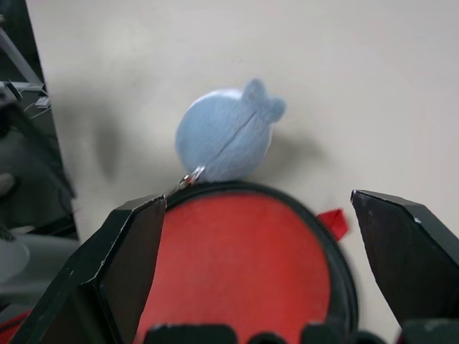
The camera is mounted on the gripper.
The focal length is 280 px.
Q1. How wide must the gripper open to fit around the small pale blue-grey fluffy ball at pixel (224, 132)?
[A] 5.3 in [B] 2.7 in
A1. B

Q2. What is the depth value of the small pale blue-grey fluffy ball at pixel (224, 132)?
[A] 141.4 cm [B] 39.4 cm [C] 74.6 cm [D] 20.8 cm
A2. D

